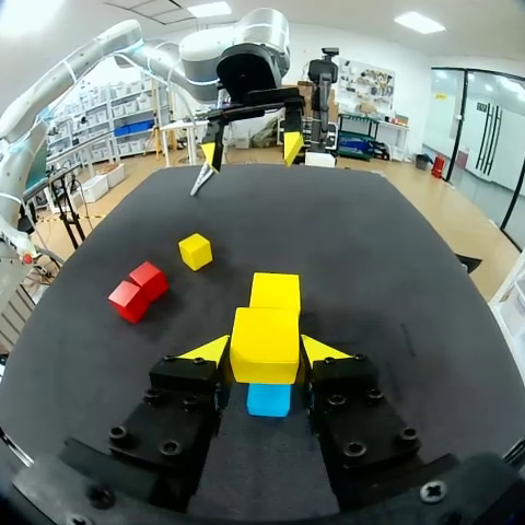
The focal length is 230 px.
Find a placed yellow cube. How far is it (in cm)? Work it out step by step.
Pixel: (275, 291)
Edge pixels: (252, 288), (300, 294)
Apparent span = sqrt((300 - 252)^2 + (294 - 288)^2) = 48 px
True span ≈ 3.0 cm
Depth = focal length * true span / apparent span = 230 * 3.0 / 48 = 14.4 cm
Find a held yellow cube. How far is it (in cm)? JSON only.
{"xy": [264, 345], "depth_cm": 9.5}
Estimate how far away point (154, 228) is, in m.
0.359
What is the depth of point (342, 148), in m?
3.539
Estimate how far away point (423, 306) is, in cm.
23.9
